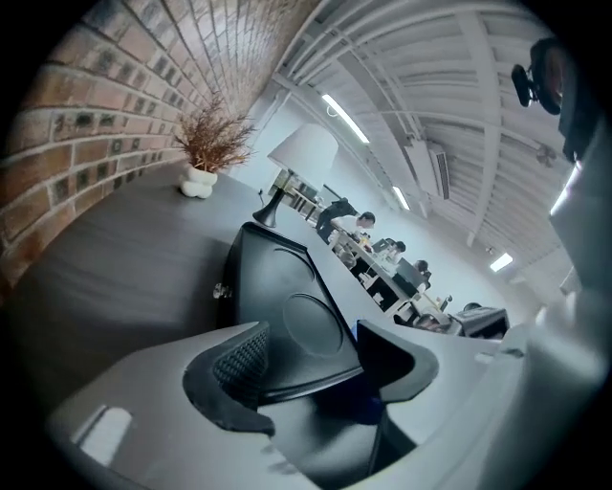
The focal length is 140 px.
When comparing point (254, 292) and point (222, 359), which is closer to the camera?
point (222, 359)

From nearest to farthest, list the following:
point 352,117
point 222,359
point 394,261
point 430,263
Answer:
point 222,359 < point 394,261 < point 352,117 < point 430,263

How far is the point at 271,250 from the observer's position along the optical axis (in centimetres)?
22.4

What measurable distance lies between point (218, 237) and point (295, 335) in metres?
0.262

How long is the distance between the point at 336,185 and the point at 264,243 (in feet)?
12.792

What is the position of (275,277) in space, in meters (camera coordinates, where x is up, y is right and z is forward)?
(-0.039, -0.043, 0.180)

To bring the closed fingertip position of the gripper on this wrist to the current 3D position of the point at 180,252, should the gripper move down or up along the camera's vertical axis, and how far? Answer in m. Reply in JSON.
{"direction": "up", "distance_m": 0.044}

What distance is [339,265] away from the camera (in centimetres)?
63.4

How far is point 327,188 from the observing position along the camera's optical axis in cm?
364.3

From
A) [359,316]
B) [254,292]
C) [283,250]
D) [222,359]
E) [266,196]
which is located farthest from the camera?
[266,196]

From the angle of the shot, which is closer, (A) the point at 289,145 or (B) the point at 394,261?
(A) the point at 289,145

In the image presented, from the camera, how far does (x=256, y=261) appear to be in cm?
18.1

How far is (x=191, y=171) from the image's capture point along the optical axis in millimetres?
284

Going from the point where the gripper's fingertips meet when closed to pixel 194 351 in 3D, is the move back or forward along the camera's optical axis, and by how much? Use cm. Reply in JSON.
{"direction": "back", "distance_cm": 5.6}

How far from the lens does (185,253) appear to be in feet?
0.643

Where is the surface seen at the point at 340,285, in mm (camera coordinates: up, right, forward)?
(-131, 104, 466)

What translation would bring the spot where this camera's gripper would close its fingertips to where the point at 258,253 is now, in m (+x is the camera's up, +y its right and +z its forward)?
(0.044, -0.080, 0.088)

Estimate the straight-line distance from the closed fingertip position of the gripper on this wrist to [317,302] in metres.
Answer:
0.081

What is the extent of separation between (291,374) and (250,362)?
0.152ft

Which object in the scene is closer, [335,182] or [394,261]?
[394,261]

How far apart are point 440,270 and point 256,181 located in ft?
16.835

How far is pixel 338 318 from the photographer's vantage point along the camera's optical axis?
0.184 m

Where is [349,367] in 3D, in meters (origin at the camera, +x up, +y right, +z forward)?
(-0.128, 0.042, 0.123)

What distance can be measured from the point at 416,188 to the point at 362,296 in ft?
12.212

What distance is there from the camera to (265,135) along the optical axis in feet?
8.599

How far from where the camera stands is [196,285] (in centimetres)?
17.1

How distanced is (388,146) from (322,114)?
1.495 meters
